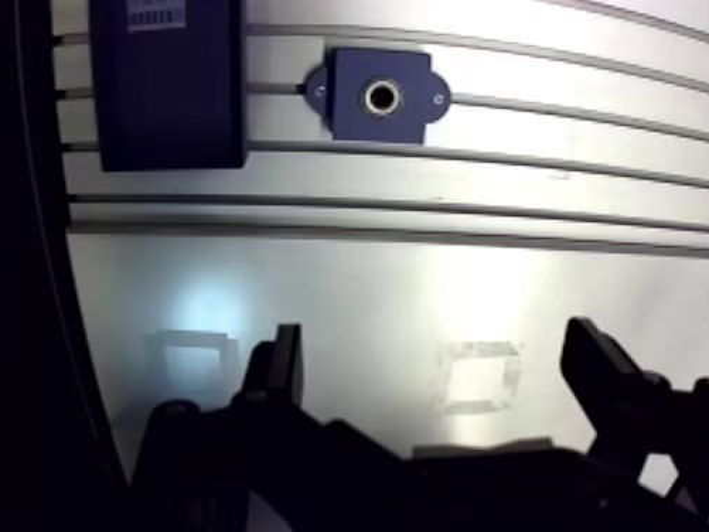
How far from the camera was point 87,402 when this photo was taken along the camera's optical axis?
55.3 centimetres

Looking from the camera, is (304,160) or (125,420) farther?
(125,420)

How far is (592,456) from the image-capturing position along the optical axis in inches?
3.69

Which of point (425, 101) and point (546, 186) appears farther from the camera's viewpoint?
point (546, 186)

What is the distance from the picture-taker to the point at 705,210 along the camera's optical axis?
0.495 m

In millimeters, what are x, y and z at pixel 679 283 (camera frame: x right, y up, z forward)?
(360, -19, 523)

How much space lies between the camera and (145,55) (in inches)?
15.77

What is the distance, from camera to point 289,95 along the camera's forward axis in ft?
1.419

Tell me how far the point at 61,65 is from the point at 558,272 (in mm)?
503

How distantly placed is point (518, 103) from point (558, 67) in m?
0.050

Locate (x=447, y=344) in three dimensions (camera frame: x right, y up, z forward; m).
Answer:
(0.095, -0.079, 0.543)

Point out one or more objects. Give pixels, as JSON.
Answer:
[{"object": "bright metal ring", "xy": [381, 95]}]

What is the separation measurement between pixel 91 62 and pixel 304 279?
0.271m

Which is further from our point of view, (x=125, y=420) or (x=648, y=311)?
(x=125, y=420)

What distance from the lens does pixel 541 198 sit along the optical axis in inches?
19.05

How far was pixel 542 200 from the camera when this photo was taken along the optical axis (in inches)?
19.09

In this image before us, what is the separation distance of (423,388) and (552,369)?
146mm

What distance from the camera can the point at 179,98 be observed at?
0.419m
